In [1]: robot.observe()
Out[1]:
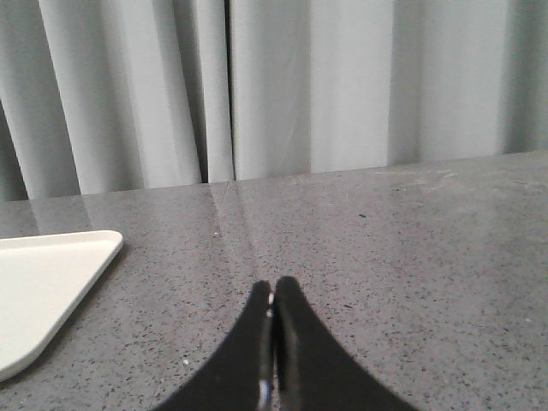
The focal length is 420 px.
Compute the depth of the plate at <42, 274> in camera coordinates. 0.397 metres.
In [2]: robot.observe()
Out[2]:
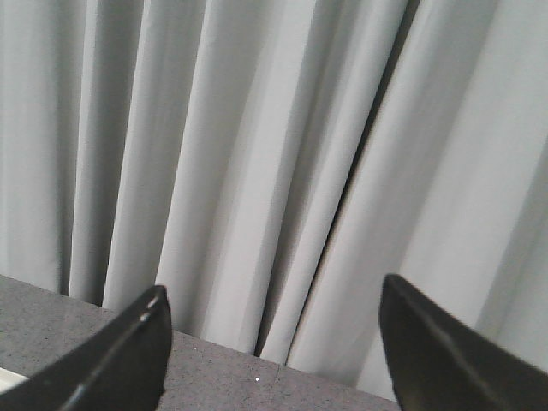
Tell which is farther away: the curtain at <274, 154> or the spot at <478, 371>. The curtain at <274, 154>.
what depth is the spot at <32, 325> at 0.629 metres.
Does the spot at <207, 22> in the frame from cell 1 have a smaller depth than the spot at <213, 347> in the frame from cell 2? Yes.
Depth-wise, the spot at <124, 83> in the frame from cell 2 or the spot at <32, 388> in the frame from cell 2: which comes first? The spot at <32, 388> in the frame from cell 2.
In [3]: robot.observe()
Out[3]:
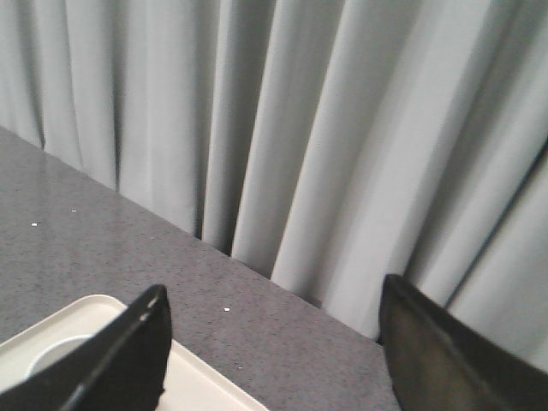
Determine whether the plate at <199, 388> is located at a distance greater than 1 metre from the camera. No.
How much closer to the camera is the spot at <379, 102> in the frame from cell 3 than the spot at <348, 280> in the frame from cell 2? 0.087 metres.
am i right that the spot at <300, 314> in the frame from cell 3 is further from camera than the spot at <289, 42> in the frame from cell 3 Yes.
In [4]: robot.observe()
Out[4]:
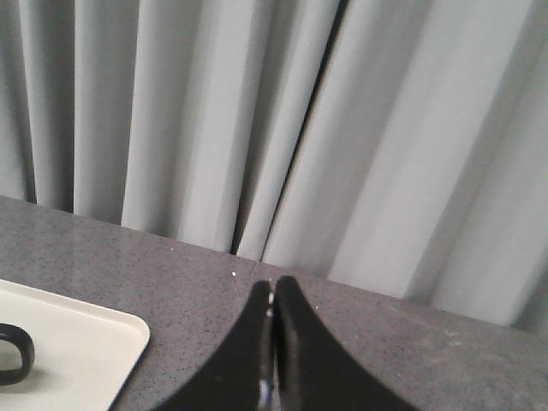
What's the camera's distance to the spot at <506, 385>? 0.549 metres.
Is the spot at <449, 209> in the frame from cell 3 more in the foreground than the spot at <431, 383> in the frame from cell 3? No.
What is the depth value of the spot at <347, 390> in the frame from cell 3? 0.537 metres.
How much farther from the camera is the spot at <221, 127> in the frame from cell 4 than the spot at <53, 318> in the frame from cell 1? 0.290 metres.
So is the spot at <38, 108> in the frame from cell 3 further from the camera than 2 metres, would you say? No.
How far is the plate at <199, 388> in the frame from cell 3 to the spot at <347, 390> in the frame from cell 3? 0.188 metres.
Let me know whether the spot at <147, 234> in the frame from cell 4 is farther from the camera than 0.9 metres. No.
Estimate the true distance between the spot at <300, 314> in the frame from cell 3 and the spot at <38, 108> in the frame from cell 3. 0.695 metres.
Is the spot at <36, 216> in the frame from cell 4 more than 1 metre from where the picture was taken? No.
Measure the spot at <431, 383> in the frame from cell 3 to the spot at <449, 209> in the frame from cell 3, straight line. 0.490 metres.
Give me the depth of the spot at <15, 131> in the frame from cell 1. 0.636 metres.
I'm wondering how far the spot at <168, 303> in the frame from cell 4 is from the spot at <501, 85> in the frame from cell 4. 0.514 metres.
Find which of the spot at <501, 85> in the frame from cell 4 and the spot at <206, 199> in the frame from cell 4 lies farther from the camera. The spot at <206, 199> in the frame from cell 4.
